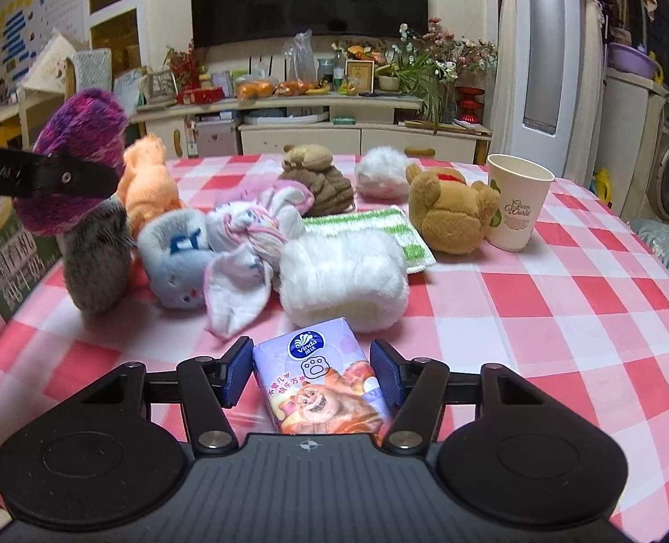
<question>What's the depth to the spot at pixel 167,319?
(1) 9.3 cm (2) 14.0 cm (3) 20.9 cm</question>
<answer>3</answer>
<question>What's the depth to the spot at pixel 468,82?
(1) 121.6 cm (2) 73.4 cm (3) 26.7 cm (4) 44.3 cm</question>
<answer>1</answer>
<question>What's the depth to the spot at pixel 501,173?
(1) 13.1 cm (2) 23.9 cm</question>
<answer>2</answer>
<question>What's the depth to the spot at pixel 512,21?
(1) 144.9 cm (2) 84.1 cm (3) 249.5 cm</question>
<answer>2</answer>
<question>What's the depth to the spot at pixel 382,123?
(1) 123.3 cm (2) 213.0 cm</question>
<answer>1</answer>
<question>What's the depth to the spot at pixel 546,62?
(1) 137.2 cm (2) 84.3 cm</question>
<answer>2</answer>
